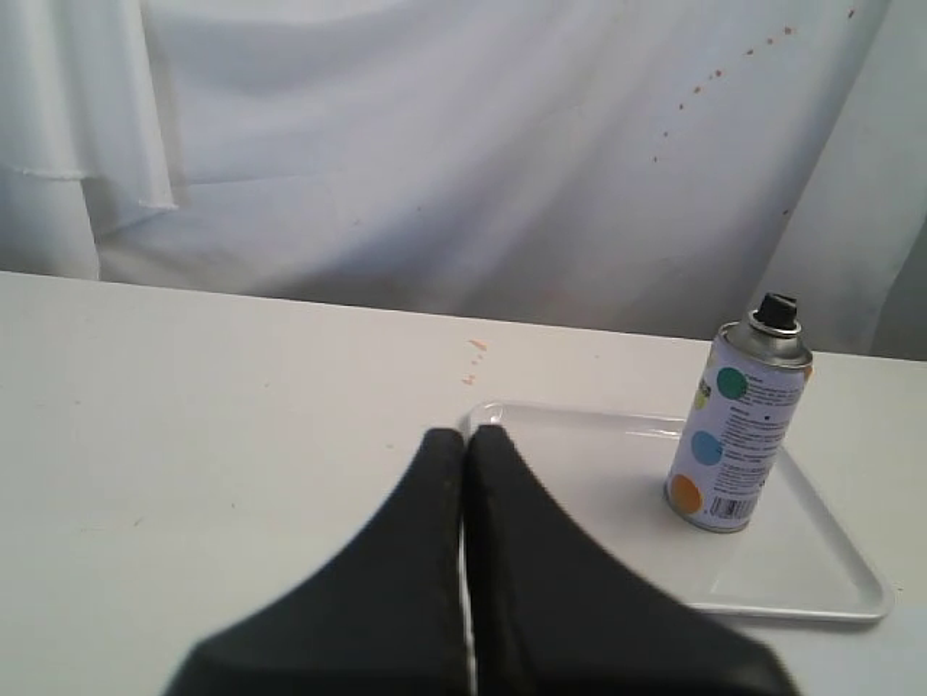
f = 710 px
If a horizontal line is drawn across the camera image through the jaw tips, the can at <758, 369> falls above it.
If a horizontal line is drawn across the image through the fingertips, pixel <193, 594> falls below it.
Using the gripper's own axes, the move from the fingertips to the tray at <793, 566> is 222 mm to the right, 256 mm down and 295 mm forward.
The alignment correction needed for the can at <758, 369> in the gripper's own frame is 188 mm to the right and 121 mm down.
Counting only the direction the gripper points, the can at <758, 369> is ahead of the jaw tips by 317 mm.
